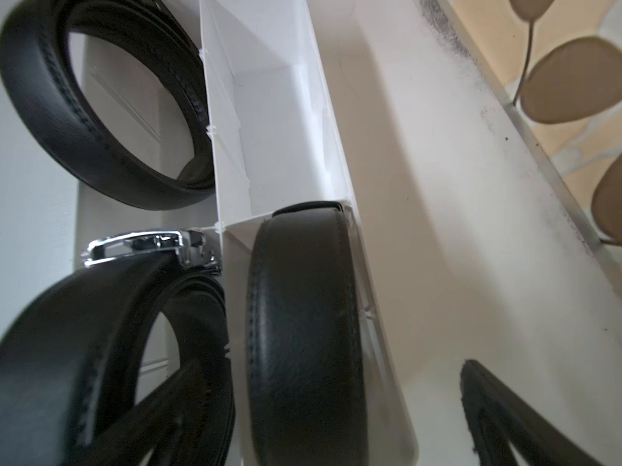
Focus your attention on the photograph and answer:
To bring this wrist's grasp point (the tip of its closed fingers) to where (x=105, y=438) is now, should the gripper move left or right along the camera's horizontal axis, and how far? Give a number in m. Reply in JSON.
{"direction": "left", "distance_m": 0.055}

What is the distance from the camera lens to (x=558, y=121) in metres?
0.24

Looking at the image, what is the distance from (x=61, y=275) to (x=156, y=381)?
0.12m

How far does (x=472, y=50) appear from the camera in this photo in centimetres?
28.6

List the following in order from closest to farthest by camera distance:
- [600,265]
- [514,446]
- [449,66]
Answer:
[514,446]
[600,265]
[449,66]

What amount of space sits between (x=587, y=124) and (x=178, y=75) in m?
0.36

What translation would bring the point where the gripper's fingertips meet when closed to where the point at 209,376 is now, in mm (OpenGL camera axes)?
(-75, -42, -89)

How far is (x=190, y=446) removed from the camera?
93mm

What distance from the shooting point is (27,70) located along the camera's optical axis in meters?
0.12

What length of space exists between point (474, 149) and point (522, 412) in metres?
0.25

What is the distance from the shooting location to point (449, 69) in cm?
27.8

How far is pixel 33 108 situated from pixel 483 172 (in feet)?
1.04

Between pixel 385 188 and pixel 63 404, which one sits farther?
pixel 385 188

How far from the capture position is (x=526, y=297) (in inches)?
8.33

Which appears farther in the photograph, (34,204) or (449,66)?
(449,66)

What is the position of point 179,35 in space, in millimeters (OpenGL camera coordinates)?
(-106, 149, -217)

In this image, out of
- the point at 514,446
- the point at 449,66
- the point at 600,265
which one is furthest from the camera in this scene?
the point at 449,66

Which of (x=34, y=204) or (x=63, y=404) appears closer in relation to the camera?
(x=63, y=404)

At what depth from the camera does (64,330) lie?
0.272ft

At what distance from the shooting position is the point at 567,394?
19.2 cm

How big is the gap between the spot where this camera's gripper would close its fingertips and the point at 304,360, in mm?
26

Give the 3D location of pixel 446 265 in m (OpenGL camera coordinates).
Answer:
(0.117, -0.026, -0.220)

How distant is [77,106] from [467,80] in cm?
33.1

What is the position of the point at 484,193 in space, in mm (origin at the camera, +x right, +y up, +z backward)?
(164, 35, -238)

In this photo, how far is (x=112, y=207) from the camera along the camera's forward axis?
177 mm

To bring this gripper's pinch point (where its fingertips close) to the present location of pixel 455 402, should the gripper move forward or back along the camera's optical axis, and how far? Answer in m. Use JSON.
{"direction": "forward", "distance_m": 0.096}

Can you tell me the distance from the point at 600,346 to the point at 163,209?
351 mm
